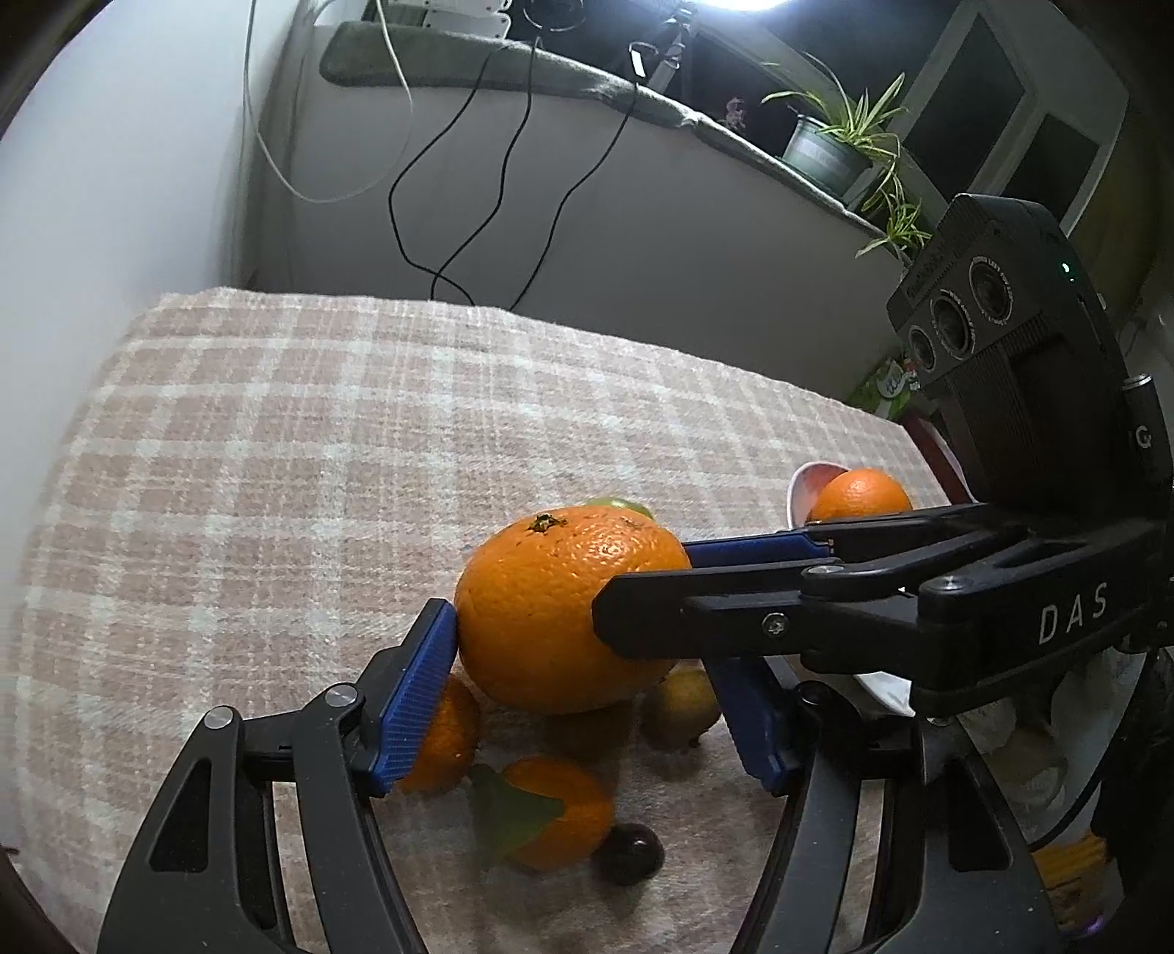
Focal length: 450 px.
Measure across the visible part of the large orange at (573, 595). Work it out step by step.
True span ~ 5.4 cm
Opposite edges: (564, 507), (585, 710)
Span in the image = sqrt((585 - 564)**2 + (710 - 507)**2) = 204 px
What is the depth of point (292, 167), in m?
0.34
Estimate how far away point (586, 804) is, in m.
0.10
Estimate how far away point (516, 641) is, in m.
0.10
